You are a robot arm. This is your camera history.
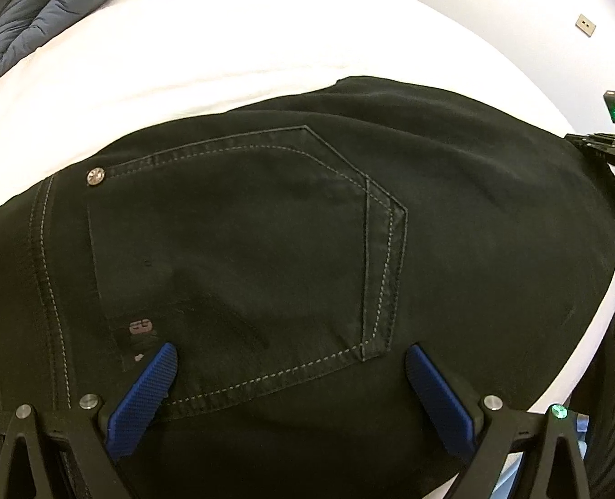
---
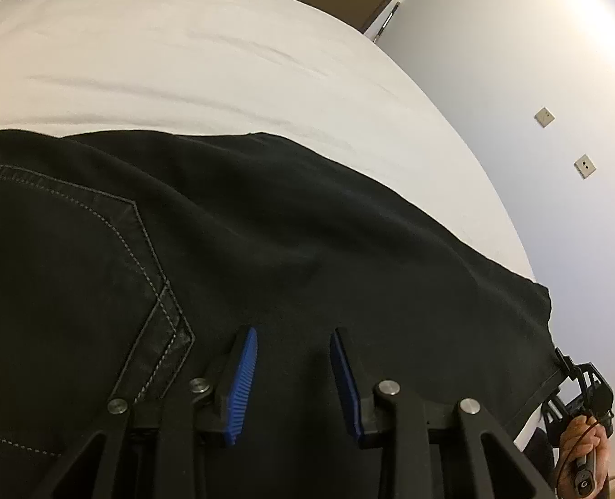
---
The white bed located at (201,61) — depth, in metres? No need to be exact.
0.24 meters
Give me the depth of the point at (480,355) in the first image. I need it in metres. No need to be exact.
0.12 meters
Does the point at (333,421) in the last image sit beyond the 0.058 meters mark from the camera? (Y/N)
Y
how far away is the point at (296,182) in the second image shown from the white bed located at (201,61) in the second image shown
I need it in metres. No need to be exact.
0.21 meters
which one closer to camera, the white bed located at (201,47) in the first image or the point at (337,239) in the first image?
the point at (337,239) in the first image
